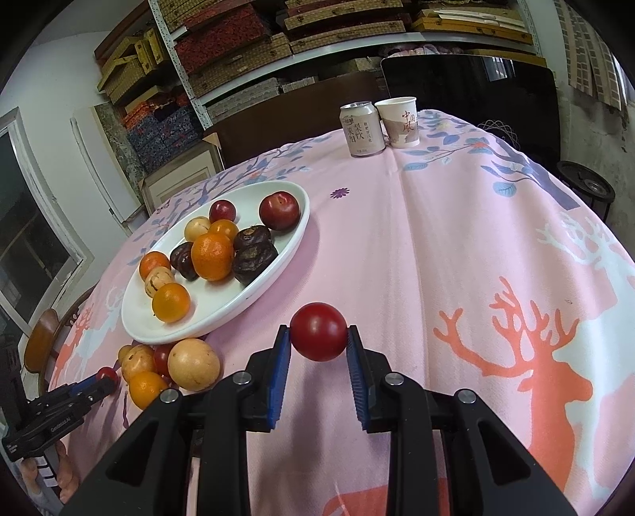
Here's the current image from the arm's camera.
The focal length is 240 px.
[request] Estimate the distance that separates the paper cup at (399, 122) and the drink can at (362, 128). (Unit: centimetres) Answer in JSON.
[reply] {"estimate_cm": 6.2}
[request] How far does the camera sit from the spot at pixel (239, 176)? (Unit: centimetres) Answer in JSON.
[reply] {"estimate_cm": 50.5}
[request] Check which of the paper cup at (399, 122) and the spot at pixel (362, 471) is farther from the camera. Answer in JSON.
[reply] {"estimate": "paper cup at (399, 122)"}
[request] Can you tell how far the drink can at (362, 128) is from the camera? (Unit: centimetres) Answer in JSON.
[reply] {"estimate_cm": 33.8}
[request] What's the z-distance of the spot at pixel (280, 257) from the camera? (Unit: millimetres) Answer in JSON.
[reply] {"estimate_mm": 179}
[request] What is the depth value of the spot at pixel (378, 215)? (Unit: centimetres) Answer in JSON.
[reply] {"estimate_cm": 24.0}
